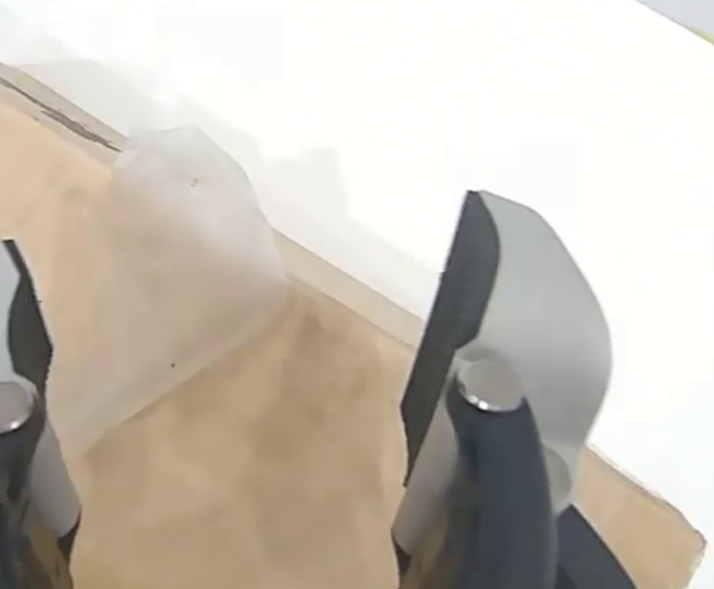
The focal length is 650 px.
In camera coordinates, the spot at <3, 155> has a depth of 165 mm.
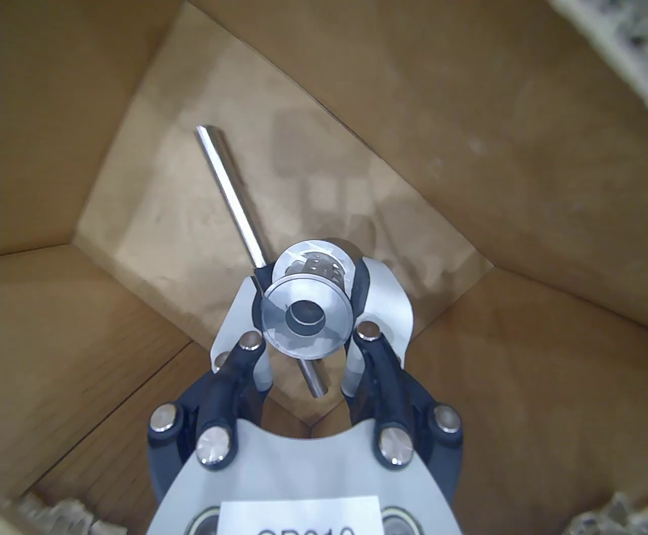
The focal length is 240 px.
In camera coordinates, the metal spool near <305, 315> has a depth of 106 mm.
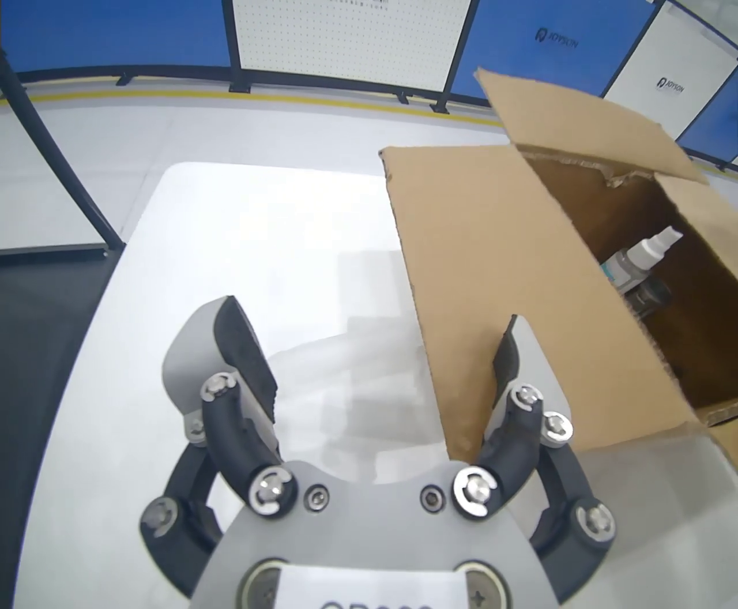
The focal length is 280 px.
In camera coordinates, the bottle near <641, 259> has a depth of 260 mm.
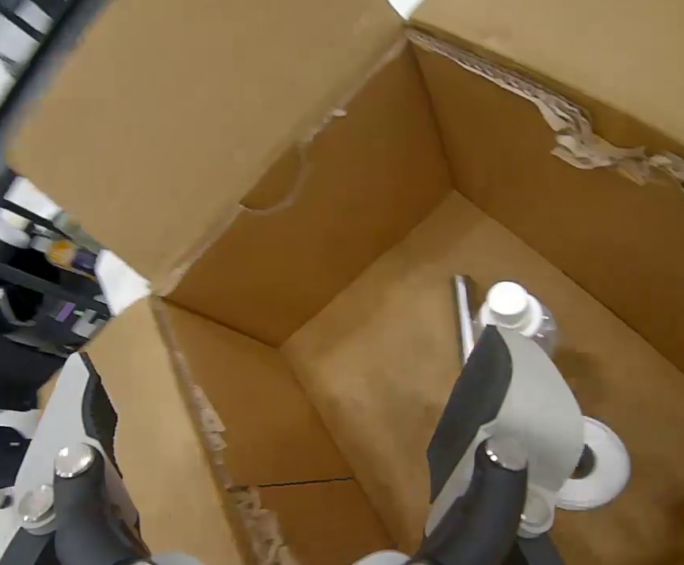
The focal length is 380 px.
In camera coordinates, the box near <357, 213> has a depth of 317 mm.
